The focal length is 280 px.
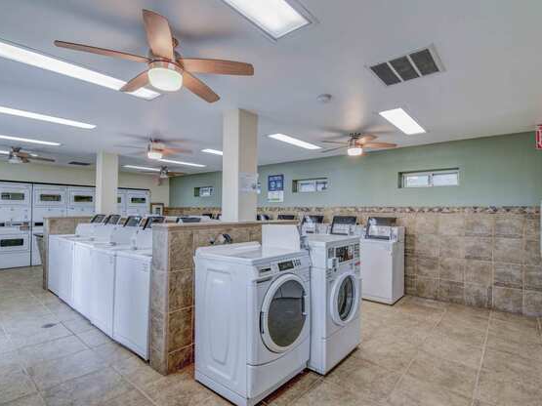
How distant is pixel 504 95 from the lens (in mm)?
2776

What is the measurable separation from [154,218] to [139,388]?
1.76m

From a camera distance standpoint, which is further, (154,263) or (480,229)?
(480,229)

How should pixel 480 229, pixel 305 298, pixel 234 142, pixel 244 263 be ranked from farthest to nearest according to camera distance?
pixel 480 229 → pixel 234 142 → pixel 305 298 → pixel 244 263

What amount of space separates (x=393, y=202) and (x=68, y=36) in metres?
4.95

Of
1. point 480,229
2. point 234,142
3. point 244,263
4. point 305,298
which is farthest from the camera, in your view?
point 480,229

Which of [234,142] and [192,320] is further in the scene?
[234,142]

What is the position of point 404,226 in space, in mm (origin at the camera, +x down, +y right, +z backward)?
(425, 2377, -4934)

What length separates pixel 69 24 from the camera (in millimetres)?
1900

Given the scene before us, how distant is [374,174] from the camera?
5423 mm

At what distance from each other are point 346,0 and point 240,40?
2.50 feet

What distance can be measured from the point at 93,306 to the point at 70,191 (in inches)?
237

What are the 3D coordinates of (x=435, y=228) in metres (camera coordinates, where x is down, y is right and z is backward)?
(0.43, 2.76, -4.65)

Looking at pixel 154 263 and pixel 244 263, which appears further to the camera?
pixel 154 263

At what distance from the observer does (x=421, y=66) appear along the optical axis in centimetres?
230

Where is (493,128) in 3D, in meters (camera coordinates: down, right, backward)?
(-1.04, 3.11, -3.83)

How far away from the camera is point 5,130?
4.56 meters

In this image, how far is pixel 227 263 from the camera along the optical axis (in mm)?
2094

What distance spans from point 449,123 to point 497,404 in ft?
10.3

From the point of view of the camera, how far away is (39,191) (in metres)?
7.58

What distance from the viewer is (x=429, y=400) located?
208 centimetres

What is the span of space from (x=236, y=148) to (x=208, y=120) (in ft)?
2.70

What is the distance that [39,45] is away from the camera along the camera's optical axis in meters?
2.17
